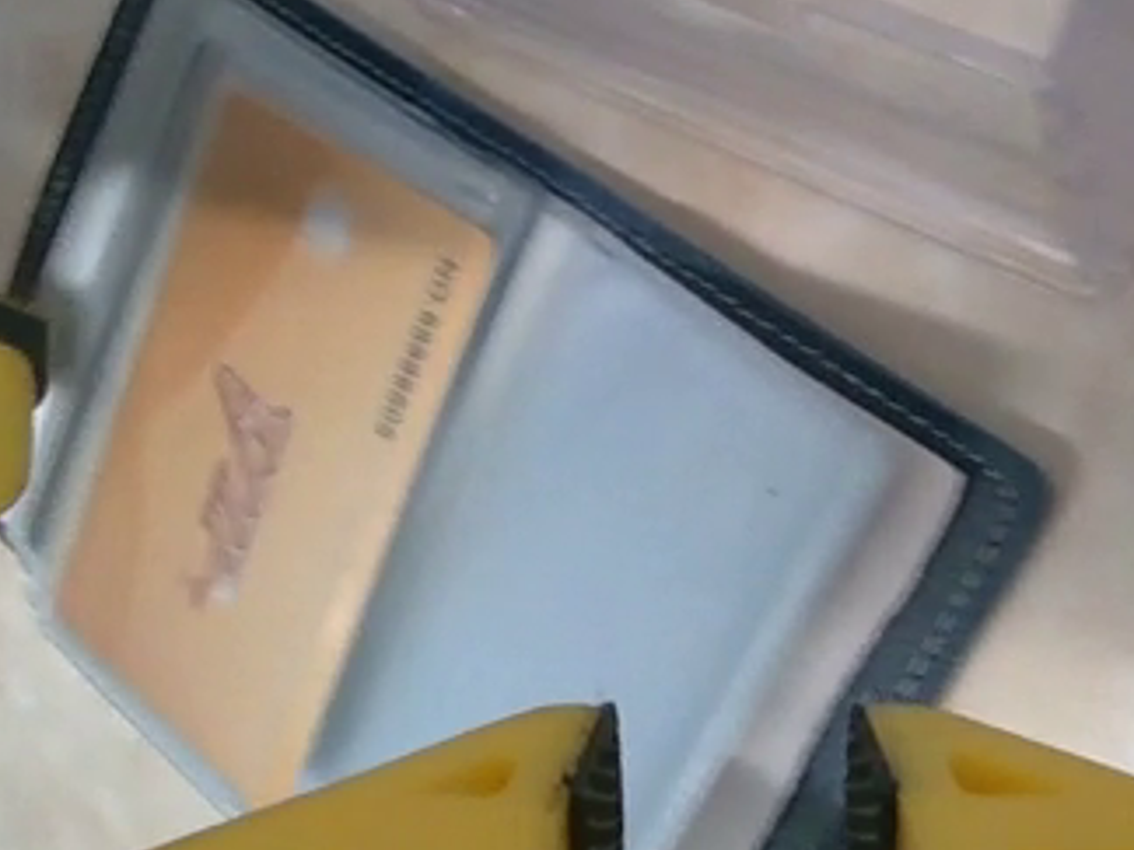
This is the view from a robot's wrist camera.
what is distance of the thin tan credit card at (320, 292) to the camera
From the viewpoint of this photo, the thin tan credit card at (320, 292) is 183mm away.
